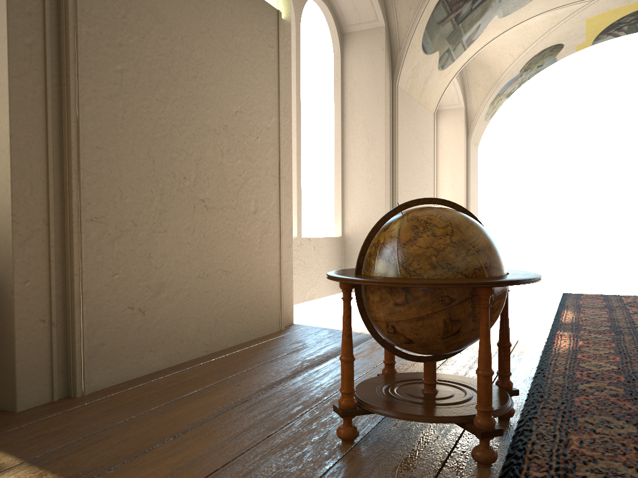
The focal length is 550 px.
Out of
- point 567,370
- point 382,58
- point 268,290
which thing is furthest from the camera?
point 382,58

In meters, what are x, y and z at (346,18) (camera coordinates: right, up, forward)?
(0.53, 4.55, 10.87)

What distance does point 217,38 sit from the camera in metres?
5.72

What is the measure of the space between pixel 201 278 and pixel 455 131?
1430 centimetres

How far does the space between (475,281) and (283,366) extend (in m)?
2.71

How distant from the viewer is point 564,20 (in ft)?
49.9

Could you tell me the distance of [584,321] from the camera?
7.36m

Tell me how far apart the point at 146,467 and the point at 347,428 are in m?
1.12

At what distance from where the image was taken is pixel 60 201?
4118 mm

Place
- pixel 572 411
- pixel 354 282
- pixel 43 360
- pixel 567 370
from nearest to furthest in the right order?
pixel 354 282 < pixel 572 411 < pixel 43 360 < pixel 567 370

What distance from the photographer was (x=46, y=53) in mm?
3988

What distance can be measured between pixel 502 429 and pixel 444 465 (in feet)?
1.17

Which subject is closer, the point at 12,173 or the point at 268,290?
the point at 12,173

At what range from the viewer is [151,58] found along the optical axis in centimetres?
485

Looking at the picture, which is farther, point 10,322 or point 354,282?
point 10,322

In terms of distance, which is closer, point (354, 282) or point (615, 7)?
point (354, 282)

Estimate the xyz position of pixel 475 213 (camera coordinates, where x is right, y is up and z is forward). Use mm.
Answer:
(5427, 1262, 19208)

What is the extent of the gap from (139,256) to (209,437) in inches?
77.9

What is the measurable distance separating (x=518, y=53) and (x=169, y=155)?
1430 cm

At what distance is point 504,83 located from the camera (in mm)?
17500

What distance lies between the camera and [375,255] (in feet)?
10.4

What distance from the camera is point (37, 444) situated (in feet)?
10.6

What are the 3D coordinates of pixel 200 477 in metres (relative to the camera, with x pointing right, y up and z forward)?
(-0.59, -1.15, 2.78)
